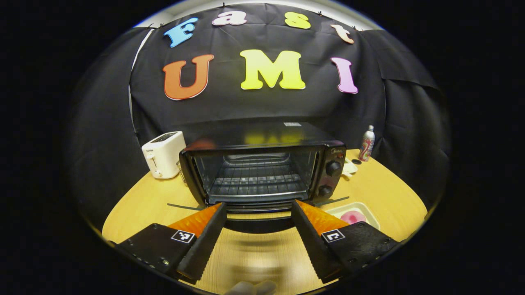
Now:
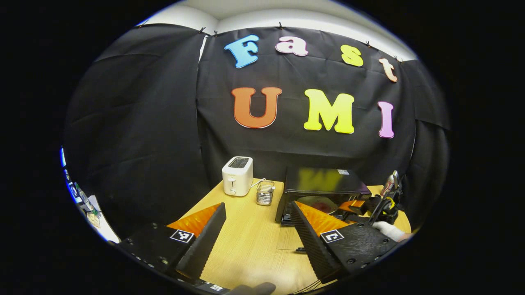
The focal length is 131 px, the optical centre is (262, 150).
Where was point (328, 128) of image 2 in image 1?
[271, 85]
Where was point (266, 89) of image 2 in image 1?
[197, 58]
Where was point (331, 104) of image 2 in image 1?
[272, 61]
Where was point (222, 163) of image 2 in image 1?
hidden
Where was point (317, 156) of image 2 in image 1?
[262, 119]
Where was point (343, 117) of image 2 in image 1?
[289, 72]
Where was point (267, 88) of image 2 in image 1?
[198, 57]
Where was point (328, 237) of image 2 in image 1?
on the gripper
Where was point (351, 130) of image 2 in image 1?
[301, 85]
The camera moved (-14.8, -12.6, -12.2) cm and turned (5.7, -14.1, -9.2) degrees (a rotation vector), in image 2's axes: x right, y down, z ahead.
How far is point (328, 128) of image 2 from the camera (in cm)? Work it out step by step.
Same point in image 1: (271, 85)
Lens distortion: too large to triangulate
Estimated depth ≈ 68.2 cm
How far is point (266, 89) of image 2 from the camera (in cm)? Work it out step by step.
Same point in image 1: (197, 58)
Lens distortion: too large to triangulate
Estimated depth ≈ 66.6 cm
